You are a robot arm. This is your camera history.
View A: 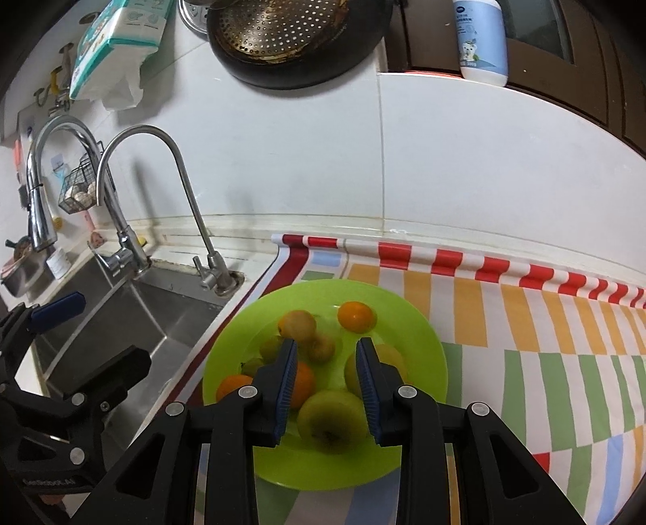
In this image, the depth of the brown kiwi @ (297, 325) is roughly 22 cm.
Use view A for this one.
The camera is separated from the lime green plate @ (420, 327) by 23 cm.
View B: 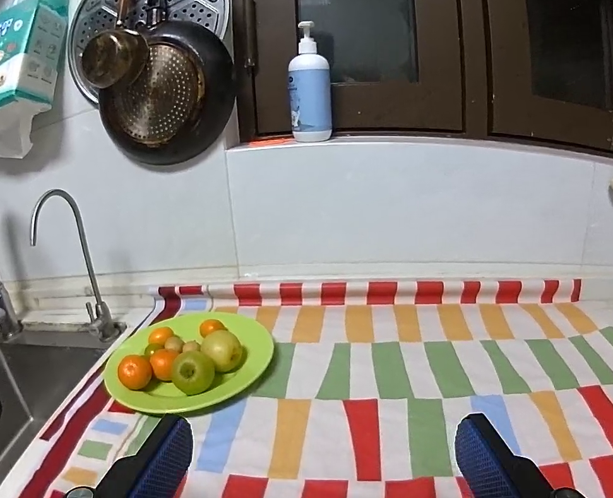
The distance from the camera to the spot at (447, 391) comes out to 39 cm.
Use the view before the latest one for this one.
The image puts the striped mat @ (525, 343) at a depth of 20 cm.
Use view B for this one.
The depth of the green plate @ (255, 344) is 48 cm.
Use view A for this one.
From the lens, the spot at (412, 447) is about 5 cm away.
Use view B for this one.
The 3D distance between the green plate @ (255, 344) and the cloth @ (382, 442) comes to 21 cm.
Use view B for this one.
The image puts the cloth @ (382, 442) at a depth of 32 cm.
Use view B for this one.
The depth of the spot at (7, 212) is 64 cm.
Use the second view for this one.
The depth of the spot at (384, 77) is 59 cm.
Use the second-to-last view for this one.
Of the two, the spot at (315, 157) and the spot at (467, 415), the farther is the spot at (315, 157).
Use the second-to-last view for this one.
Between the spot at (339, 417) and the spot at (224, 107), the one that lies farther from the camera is the spot at (224, 107).
